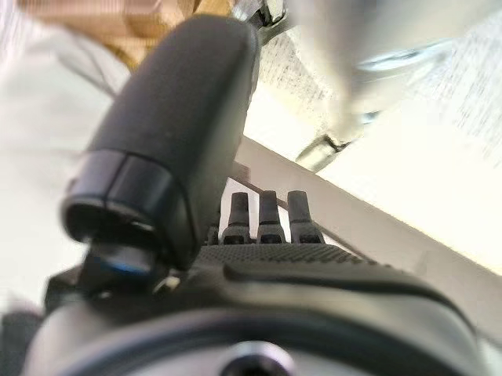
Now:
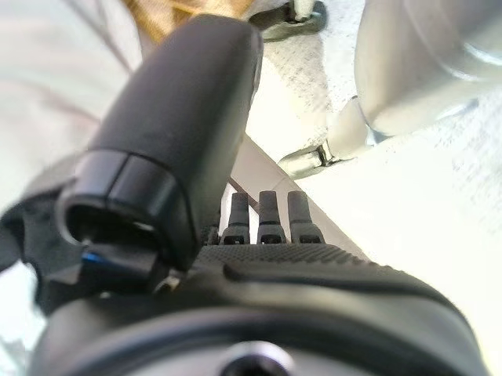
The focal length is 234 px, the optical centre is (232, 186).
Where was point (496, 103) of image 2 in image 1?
[487, 33]
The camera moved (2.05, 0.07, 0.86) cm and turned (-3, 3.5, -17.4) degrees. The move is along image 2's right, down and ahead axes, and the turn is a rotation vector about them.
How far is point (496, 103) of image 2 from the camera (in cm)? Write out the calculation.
Match in image 1: (487, 33)
Lens distortion: too large to triangulate
Depth ≈ 50.3 cm
